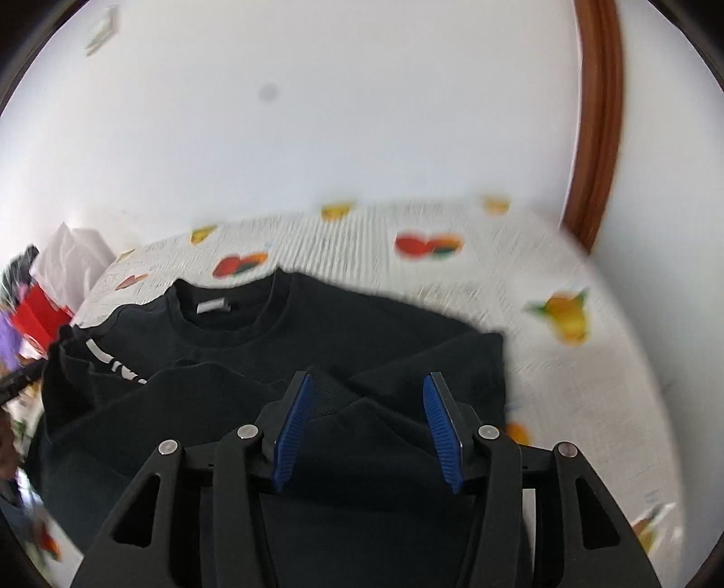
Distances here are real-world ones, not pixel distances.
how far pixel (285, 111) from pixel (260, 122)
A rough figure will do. My estimate is 0.04 m.
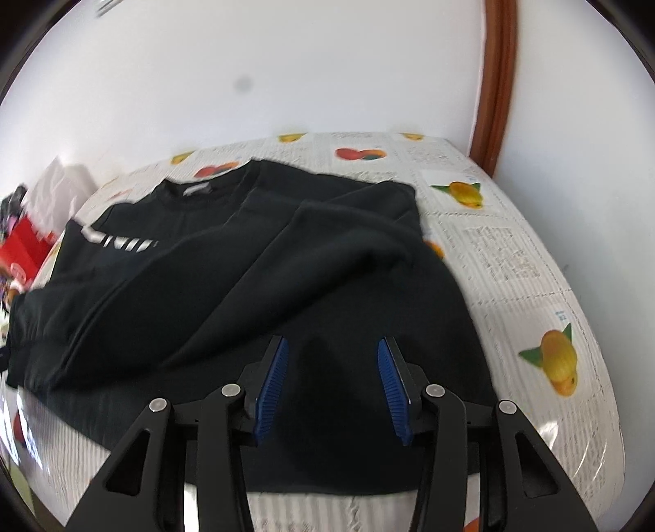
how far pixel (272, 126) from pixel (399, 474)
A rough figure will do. My estimate is 0.55 m.
